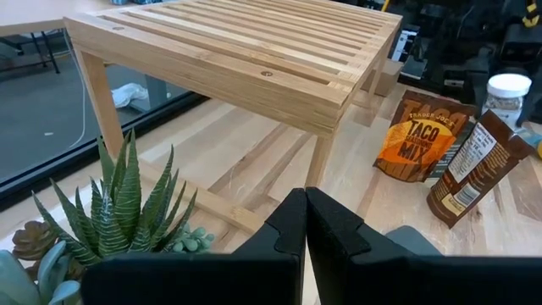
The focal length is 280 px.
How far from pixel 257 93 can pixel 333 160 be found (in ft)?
0.840

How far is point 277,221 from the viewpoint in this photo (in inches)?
2.96

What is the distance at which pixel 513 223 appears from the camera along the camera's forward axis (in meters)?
0.354

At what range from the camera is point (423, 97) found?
1.070 ft

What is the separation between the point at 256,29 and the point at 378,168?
0.262 metres

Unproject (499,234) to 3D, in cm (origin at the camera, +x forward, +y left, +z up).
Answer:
(33.8, -28.2, -9.7)

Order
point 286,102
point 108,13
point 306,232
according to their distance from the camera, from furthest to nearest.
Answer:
point 108,13 > point 286,102 > point 306,232

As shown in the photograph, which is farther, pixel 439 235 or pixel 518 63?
pixel 518 63

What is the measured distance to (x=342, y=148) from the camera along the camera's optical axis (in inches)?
17.50

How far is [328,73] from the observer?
0.206m

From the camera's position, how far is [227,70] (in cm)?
19.2

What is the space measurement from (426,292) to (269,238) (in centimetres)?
3.7

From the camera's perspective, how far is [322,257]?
0.256 ft

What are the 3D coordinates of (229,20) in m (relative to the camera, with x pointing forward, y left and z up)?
(0.296, 0.047, 0.147)

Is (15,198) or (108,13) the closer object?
(108,13)

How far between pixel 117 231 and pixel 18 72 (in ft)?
10.450

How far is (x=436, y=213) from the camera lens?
347 millimetres

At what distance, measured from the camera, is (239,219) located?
323 millimetres

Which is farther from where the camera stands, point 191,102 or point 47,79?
point 47,79

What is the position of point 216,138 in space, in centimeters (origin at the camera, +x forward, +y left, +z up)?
(43.8, 9.1, 2.8)

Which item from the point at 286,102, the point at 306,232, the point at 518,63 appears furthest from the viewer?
the point at 518,63

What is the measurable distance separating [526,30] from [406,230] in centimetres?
34.6

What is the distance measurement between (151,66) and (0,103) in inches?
102.70
